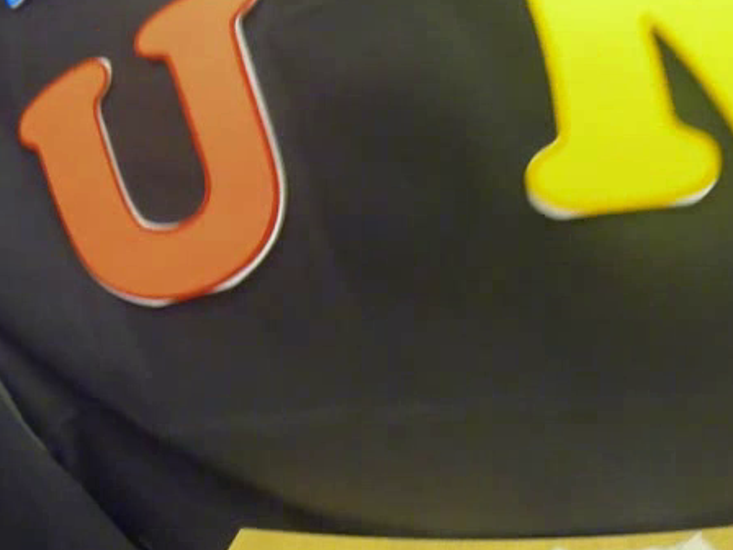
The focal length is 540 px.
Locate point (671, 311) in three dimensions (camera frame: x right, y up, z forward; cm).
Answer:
(21.7, -2.0, 33.1)

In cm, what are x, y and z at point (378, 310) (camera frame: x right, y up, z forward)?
(1.0, -3.2, 41.6)

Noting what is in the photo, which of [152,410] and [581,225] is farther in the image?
[152,410]

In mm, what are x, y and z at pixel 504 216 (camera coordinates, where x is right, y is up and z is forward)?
(93, 48, 354)

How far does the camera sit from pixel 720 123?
0.878 feet

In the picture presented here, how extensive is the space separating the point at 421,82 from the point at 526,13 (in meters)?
0.090

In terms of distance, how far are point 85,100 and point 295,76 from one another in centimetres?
23.4

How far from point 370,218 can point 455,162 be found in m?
0.079

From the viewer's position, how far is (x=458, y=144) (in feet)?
1.139

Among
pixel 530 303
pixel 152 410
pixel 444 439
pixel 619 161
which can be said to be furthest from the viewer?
pixel 152 410

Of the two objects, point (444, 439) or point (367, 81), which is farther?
point (444, 439)

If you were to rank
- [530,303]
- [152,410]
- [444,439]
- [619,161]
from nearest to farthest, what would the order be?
[619,161], [530,303], [444,439], [152,410]

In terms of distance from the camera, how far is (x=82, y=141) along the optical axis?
45.8cm

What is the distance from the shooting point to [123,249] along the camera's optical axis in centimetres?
49.0

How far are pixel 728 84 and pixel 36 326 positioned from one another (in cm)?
77.1

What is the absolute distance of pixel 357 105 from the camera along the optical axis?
14.16 inches

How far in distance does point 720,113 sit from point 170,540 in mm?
929

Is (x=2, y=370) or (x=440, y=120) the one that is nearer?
(x=440, y=120)

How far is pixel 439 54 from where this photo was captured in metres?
0.328

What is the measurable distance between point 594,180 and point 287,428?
38.7 cm

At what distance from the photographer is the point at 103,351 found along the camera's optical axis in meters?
0.566

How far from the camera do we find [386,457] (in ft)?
1.569

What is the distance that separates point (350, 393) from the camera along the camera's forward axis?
1.508 feet
